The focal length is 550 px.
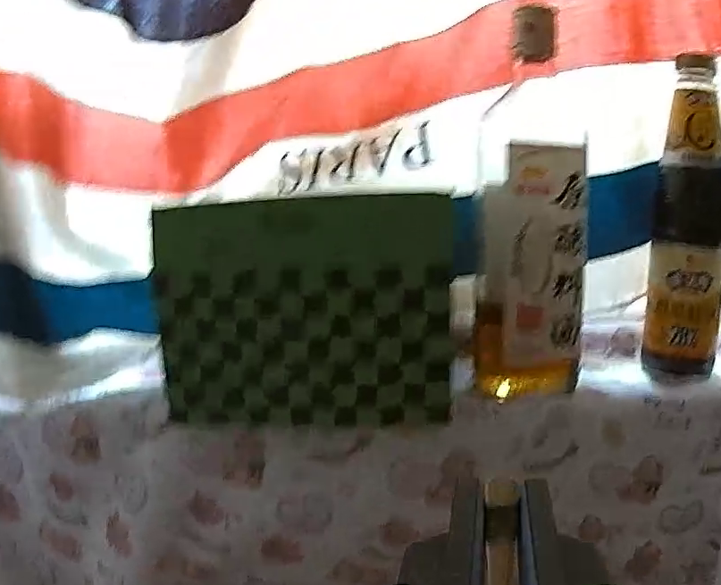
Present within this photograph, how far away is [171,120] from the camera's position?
0.390 metres

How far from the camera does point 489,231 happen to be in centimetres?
33.1

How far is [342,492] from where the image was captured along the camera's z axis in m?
0.332

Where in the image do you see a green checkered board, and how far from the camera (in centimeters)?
(309,310), 30.0 centimeters

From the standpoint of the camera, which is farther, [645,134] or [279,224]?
[645,134]

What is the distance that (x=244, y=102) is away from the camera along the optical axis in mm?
365

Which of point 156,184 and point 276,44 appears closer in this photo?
point 276,44

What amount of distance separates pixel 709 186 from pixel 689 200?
0.019m

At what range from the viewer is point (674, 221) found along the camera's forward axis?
0.338m

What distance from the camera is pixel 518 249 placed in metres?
0.318

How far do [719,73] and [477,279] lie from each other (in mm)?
246

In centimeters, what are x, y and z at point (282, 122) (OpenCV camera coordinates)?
(-6.1, -12.4, 39.0)

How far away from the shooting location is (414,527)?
0.332 metres

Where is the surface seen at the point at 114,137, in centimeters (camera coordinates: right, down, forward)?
(-19.1, -11.9, 37.8)

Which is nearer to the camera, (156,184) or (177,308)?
(177,308)

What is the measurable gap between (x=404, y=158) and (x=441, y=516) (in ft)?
0.819

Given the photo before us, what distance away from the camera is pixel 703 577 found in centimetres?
31.2

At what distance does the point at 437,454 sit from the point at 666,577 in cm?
21.0

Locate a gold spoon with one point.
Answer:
[498, 559]
